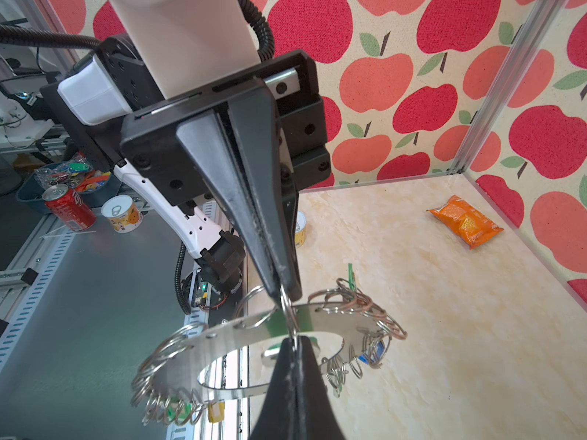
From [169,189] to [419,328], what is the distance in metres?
0.54

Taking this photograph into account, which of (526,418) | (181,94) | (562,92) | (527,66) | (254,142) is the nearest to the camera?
(254,142)

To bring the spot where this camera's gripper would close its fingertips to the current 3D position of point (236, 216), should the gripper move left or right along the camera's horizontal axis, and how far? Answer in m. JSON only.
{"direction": "left", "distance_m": 0.020}

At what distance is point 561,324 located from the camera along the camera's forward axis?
0.51 meters

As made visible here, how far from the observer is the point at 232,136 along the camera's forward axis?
0.11m

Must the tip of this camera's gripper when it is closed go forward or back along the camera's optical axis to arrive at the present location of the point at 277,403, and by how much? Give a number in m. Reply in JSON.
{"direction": "back", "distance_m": 0.031}

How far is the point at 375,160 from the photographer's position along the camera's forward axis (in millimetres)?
789

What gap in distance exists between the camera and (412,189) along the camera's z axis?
75.8 cm

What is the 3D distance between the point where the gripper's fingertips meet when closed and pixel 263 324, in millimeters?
14

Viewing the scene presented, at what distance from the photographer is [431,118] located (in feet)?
2.31

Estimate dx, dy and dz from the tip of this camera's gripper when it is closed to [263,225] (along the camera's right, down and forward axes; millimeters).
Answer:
(-10, -45, -6)

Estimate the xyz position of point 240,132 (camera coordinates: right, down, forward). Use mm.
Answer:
(-22, -34, 102)

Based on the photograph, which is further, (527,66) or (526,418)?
(527,66)

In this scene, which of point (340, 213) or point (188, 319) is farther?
point (340, 213)

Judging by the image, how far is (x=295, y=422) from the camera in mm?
64

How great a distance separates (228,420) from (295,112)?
0.49m

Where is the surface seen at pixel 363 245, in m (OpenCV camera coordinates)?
(0.178, 0.059, 0.635)

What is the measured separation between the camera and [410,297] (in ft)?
1.80

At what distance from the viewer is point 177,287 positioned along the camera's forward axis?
506 mm

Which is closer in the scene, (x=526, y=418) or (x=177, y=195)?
(x=177, y=195)

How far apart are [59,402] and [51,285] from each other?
0.26 m

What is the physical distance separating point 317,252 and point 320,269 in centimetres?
4.7

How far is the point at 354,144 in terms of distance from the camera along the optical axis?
730mm

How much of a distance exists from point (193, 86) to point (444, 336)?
23.00 inches

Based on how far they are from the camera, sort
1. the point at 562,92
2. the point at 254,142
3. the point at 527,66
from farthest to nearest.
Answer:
the point at 527,66 → the point at 562,92 → the point at 254,142

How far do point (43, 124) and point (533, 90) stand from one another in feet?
5.33

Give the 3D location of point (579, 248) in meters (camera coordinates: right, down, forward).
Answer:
(0.638, 0.059, 0.551)
